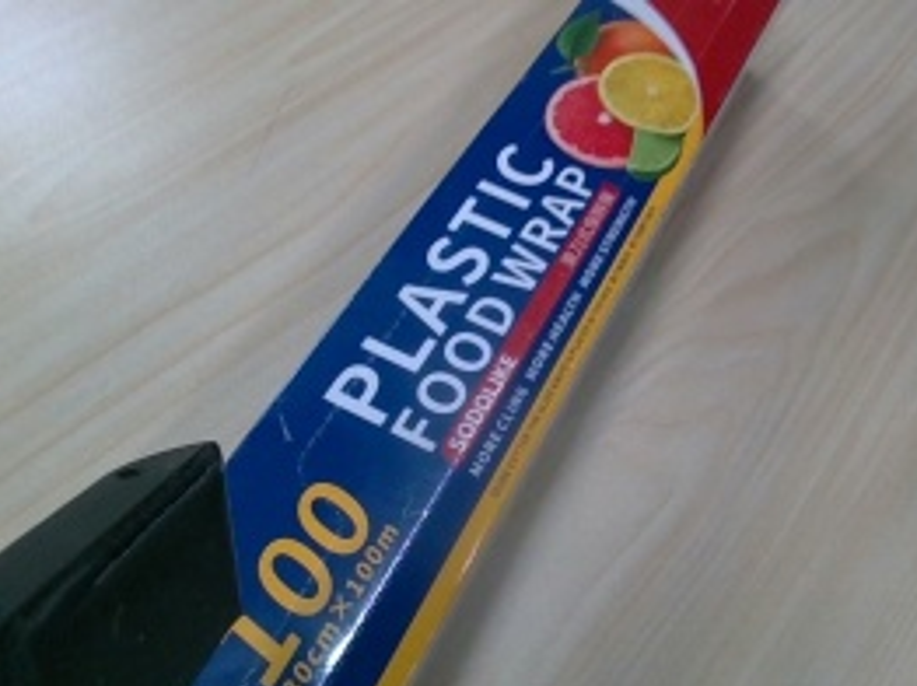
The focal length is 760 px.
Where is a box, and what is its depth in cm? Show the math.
Location: (474, 386)
Edges: (311, 351), (524, 465)
Span in pixels = √((524 - 311)² + (465 - 351)²) = 242 px
Real span ≈ 5.0 cm
Depth = focal length · real span / span in pixels = 760 · 5.0 / 242 = 15.7 cm
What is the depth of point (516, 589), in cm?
19.5
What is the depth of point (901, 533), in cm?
22.0
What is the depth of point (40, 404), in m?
0.197
